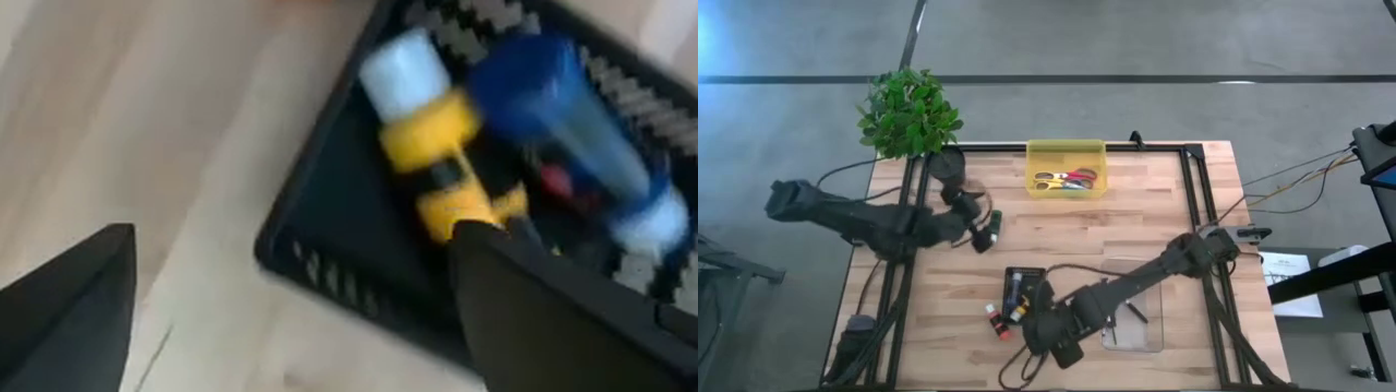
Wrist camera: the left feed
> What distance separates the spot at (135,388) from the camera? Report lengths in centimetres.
21.8 centimetres
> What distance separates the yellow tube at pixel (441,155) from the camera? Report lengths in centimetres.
21.5 centimetres
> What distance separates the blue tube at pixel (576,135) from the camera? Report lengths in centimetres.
21.7 centimetres
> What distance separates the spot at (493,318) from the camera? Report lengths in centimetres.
10.8 centimetres
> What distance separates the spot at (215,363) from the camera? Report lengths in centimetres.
22.7 centimetres
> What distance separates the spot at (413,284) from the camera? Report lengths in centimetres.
24.8 centimetres
